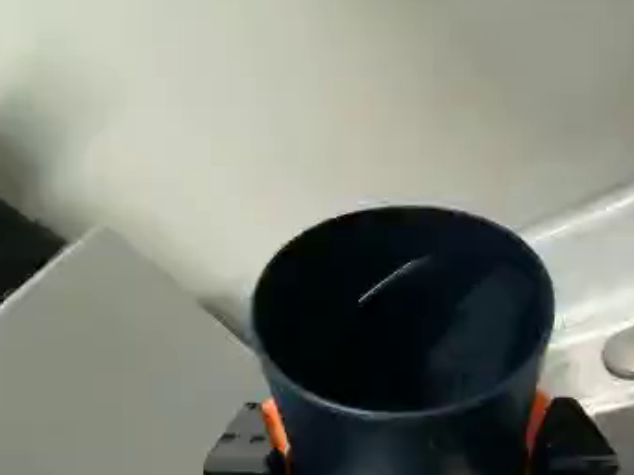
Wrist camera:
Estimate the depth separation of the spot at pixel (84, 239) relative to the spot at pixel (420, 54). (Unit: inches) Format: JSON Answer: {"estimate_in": 3.4}
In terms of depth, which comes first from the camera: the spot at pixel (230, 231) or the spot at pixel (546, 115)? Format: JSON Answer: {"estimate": "spot at pixel (546, 115)"}
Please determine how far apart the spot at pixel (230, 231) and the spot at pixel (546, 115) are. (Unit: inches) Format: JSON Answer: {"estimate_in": 13.4}
